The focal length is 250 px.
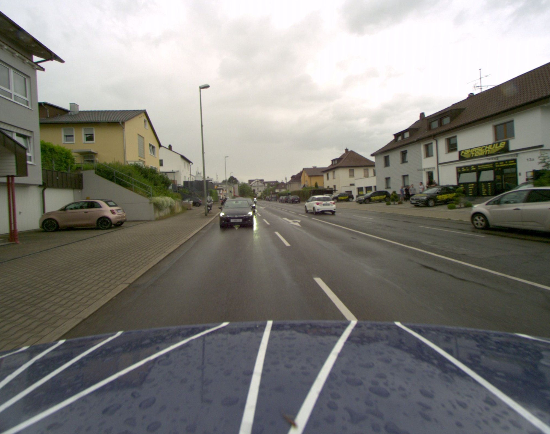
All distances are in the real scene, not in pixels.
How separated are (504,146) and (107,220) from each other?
2604 centimetres

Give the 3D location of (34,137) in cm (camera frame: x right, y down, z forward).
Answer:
(-1228, -403, 1215)

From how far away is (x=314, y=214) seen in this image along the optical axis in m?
19.7

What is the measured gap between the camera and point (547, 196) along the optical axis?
308 inches

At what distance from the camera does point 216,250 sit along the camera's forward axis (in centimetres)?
796

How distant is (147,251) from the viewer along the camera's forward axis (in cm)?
766

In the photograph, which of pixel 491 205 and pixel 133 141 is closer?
pixel 491 205

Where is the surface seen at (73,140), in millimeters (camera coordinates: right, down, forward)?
(-20884, -7999, 24860)

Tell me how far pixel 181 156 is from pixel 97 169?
30196 millimetres

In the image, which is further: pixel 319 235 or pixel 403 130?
pixel 403 130

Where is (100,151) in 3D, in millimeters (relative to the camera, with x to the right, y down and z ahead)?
(-16455, -6203, 22769)

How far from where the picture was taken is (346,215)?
60.1 feet

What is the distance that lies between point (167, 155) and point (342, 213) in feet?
122

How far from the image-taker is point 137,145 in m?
25.8

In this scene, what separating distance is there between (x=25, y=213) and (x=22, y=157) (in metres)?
5.76

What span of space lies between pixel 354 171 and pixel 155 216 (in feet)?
132

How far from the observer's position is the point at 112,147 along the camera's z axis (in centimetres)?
2287

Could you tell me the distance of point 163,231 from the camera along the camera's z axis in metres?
11.9

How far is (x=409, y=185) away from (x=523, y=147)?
10492 millimetres

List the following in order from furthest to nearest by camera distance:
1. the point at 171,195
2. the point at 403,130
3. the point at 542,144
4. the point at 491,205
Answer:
the point at 403,130
the point at 171,195
the point at 542,144
the point at 491,205

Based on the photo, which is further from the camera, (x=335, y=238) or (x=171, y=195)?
(x=171, y=195)

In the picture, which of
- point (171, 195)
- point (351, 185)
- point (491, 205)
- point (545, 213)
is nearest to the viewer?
point (545, 213)

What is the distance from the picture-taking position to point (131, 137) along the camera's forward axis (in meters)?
24.2
